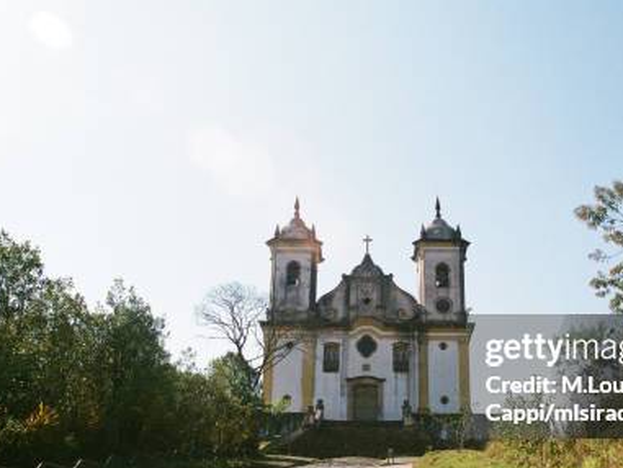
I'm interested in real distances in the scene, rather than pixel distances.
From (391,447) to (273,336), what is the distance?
995 cm

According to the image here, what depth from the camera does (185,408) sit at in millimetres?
23707

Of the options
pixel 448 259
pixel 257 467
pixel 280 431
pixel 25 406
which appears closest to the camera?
pixel 25 406

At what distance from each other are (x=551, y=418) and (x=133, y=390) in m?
13.4

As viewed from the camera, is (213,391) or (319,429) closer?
(213,391)

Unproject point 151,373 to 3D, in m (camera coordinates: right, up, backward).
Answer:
(-4.84, -4.27, -22.28)

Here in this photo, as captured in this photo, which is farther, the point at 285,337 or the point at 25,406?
the point at 285,337

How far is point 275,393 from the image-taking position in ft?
131

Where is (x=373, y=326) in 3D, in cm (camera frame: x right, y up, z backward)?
(356, -529, -4087)

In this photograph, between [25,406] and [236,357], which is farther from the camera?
[236,357]

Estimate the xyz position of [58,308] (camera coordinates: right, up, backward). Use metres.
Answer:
(-7.15, -2.13, -21.13)

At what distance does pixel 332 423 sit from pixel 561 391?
74.9 ft

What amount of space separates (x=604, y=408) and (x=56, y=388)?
45.2ft

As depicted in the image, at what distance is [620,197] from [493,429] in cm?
914

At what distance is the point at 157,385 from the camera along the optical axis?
73.0 ft

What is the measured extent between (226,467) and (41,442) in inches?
282

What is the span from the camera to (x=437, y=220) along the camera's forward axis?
44088 millimetres

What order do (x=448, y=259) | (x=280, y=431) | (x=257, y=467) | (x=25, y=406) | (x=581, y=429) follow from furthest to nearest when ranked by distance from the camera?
(x=448, y=259), (x=280, y=431), (x=257, y=467), (x=25, y=406), (x=581, y=429)

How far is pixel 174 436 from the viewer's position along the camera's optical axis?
23102 mm

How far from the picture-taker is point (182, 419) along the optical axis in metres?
23.5

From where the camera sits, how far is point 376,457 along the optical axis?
3325cm

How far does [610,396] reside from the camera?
658 inches

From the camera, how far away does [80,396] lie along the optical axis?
19.8 metres
